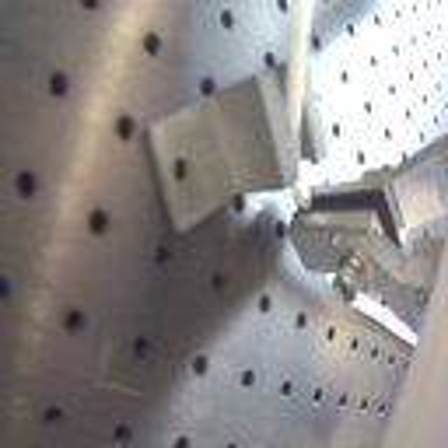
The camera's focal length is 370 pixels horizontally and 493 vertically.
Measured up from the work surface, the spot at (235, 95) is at 0.6 inches.
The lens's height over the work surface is 4.4 inches.
